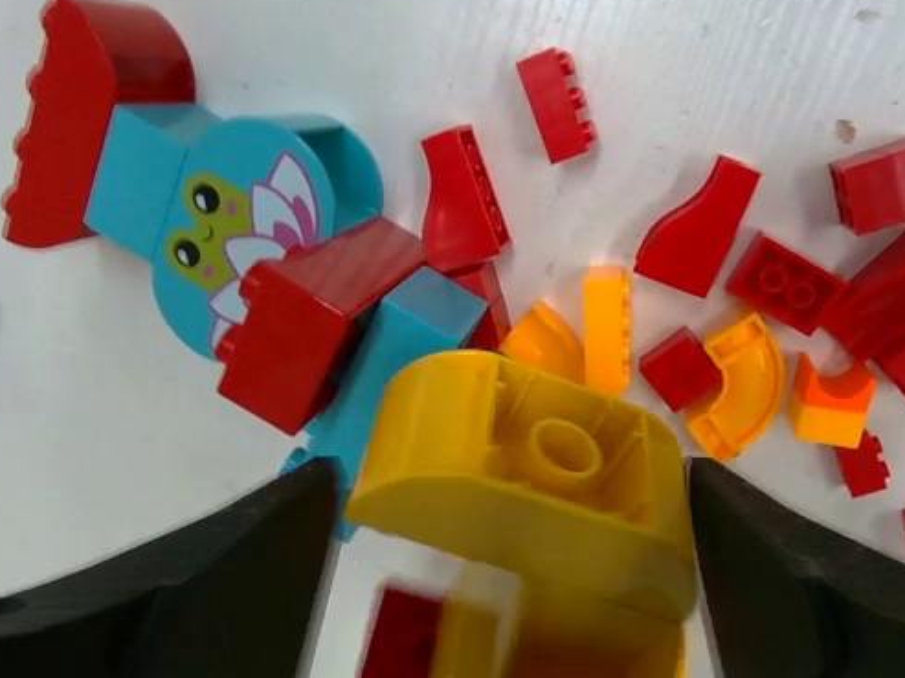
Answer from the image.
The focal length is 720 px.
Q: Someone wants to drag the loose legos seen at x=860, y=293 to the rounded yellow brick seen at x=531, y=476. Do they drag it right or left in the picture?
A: left
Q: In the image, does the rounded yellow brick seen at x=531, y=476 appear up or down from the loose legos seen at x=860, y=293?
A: down
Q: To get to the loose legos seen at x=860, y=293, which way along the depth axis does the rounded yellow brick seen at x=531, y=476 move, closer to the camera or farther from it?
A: farther
